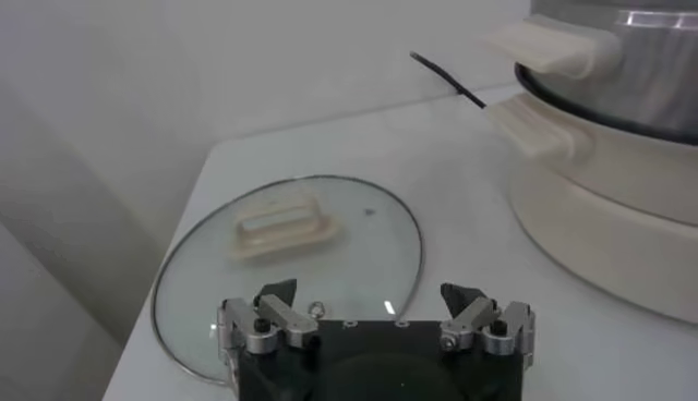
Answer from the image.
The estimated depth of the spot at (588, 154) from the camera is 24.8 centimeters.
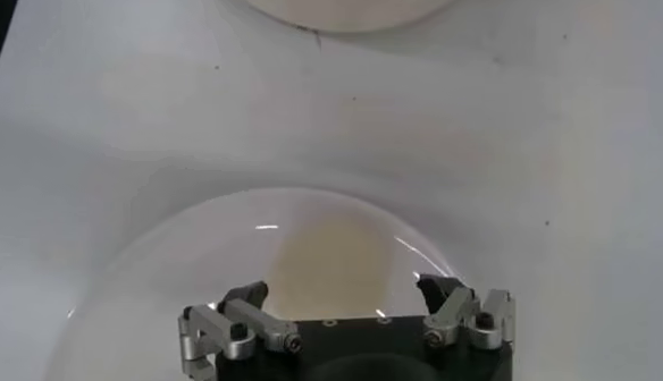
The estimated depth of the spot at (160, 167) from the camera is 27.6 centimeters.
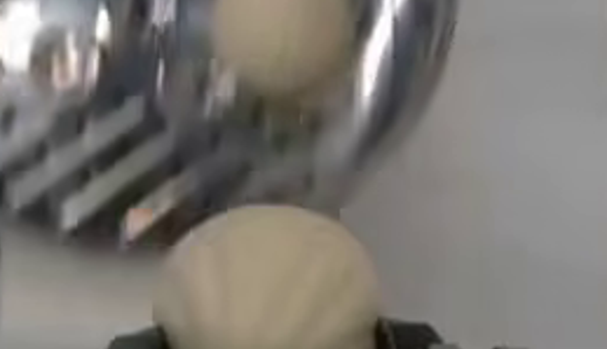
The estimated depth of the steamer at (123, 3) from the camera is 40.4 centimeters.
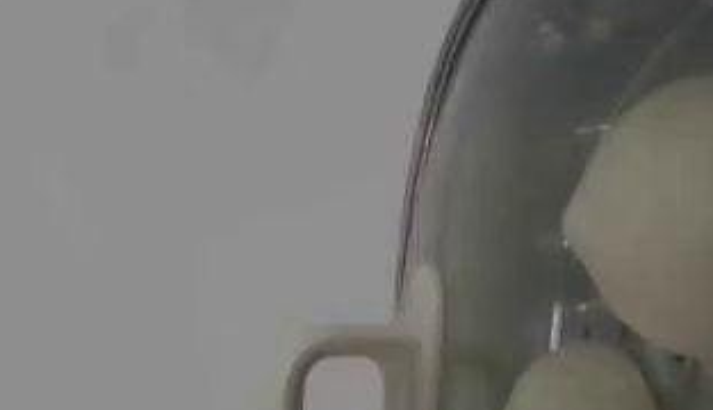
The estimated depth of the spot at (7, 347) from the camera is 51.3 centimeters.
